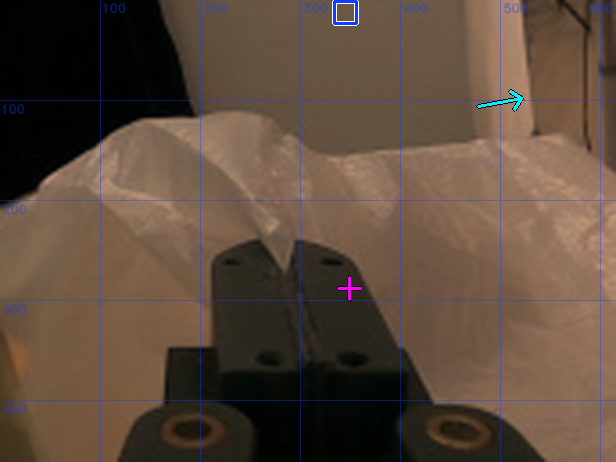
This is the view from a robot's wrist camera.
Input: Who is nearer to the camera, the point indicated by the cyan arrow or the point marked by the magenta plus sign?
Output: The point marked by the magenta plus sign.
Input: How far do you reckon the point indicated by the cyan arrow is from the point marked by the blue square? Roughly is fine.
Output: 0.7 m.
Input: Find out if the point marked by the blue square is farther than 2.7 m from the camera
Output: No.
